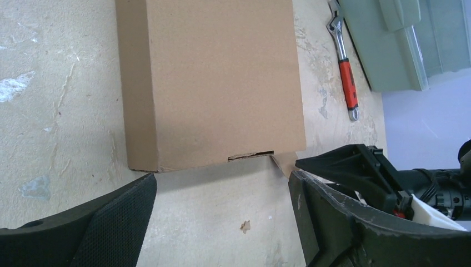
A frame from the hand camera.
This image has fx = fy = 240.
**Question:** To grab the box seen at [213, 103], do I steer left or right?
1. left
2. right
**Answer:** 1

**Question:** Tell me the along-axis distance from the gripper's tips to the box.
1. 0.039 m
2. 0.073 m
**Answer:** 2

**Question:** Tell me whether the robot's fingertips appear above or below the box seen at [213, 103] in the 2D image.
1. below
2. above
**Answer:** 1

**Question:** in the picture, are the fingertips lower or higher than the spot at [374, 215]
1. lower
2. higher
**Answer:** 2

